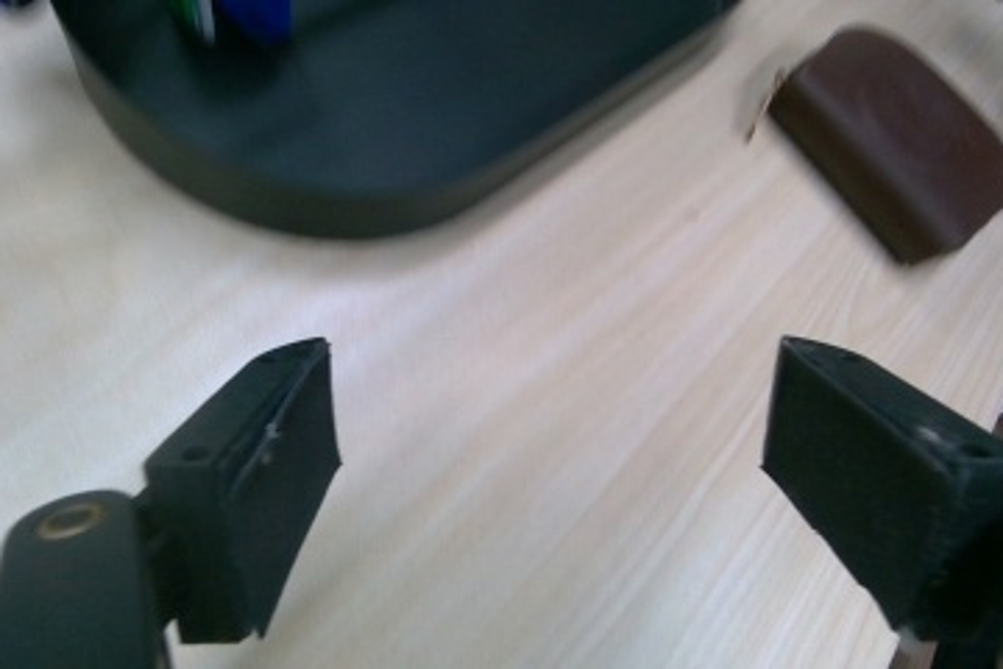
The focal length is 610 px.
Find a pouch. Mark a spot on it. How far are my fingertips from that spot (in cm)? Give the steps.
Where the fingertips would meet: at (545, 375), depth: about 11.4 cm
Pouch: at (898, 137), depth: about 25.3 cm
Forward = object depth - fingertip depth = 25.3 - 11.4 = 13.9 cm
Right of the fingertips: about 16.1 cm
Down from the fingertips: about -9.1 cm
Straight-line distance = sqrt(forward^2 + right^2 + down^2) = sqrt(13.9^2 + 16.1^2 + (-9.1)^2) = 23.1 cm
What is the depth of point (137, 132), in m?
0.158
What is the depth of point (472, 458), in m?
0.175
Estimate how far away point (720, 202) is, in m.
0.245
